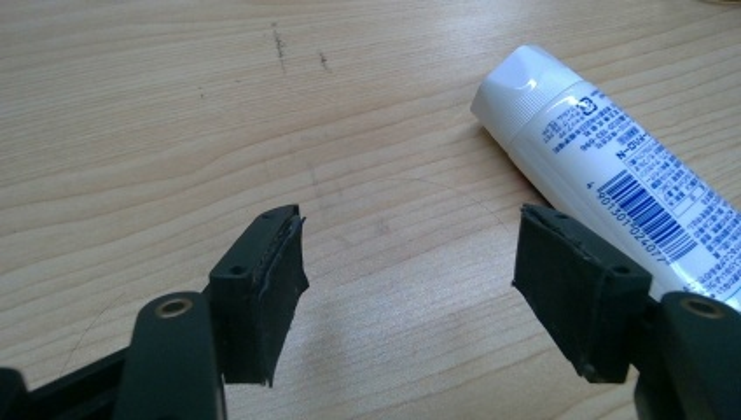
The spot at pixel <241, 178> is 0mm above the table.
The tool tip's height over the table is 35mm.
